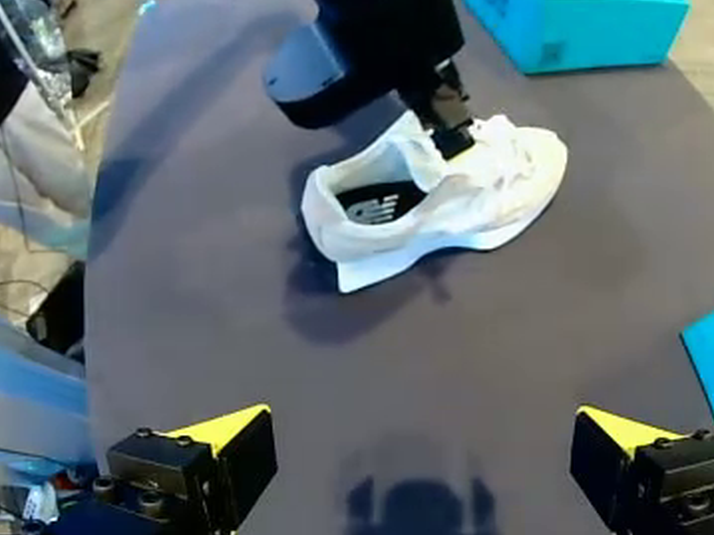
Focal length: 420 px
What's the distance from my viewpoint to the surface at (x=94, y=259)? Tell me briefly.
Close to 18.5 inches.
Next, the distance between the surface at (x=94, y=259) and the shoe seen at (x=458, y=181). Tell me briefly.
roughly 17.9 inches
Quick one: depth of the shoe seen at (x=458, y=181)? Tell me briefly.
13.0 inches from the camera.
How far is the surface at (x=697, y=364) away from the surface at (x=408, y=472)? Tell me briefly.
approx 12.5 inches
